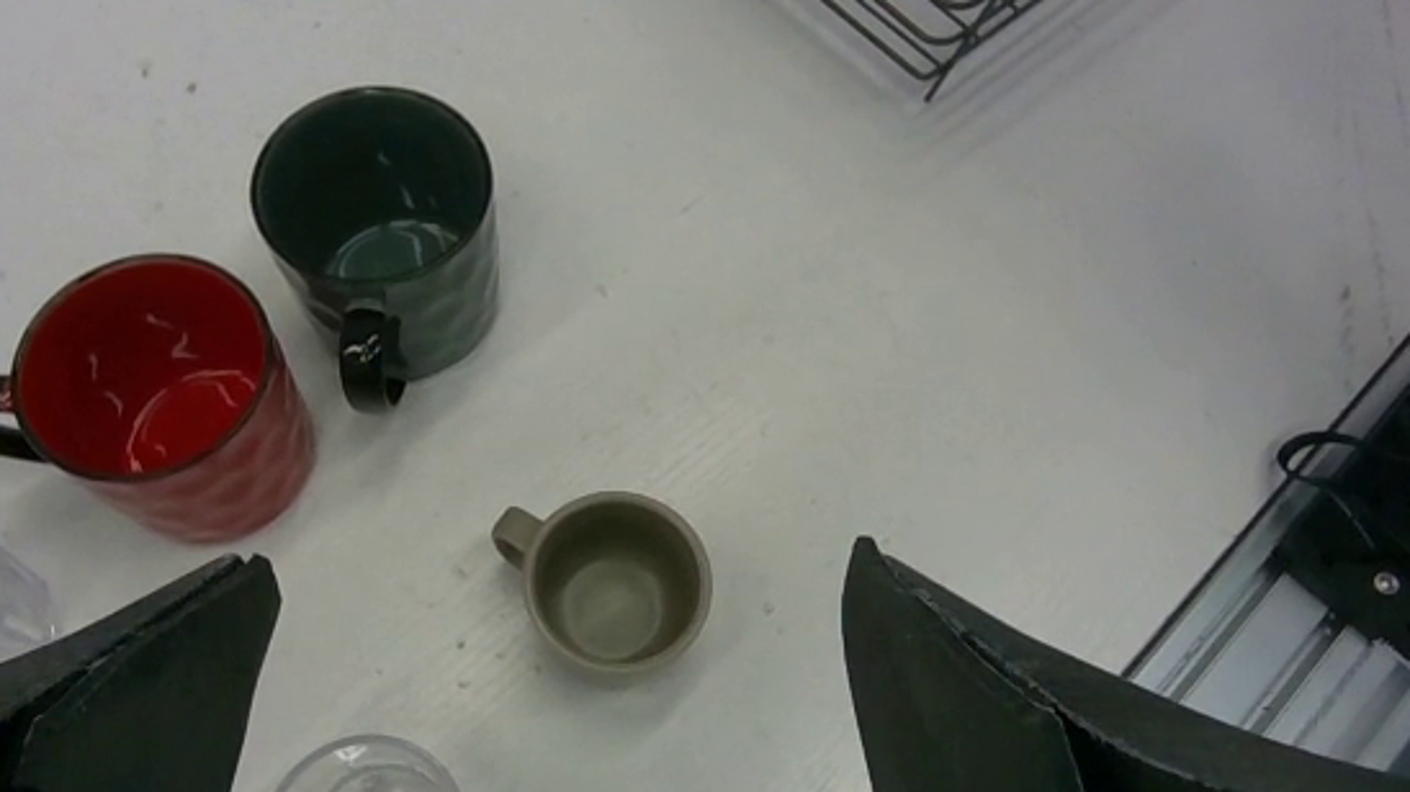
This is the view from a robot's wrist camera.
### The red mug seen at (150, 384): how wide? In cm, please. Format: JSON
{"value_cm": 11}

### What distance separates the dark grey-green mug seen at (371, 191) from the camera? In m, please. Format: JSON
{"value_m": 0.42}

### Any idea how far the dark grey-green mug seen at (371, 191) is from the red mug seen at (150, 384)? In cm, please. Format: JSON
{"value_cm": 12}

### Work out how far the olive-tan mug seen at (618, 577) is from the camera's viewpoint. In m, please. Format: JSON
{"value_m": 0.40}

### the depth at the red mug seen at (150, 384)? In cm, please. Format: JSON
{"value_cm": 41}

